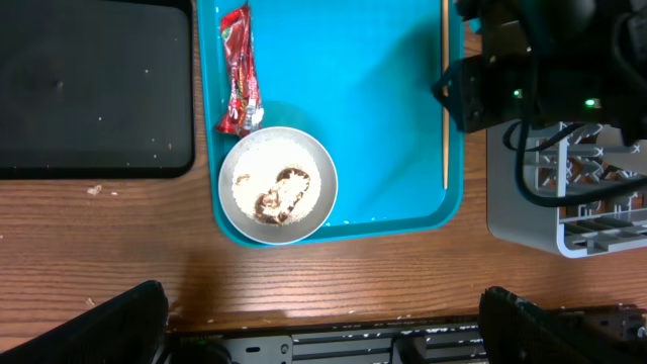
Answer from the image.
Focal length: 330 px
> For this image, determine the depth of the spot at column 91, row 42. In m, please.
0.32
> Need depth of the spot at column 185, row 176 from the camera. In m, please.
0.35
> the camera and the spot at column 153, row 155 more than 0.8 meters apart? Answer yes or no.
no
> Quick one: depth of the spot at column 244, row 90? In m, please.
0.33
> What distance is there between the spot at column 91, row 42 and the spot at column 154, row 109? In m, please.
0.08
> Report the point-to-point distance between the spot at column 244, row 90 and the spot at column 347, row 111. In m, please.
0.12
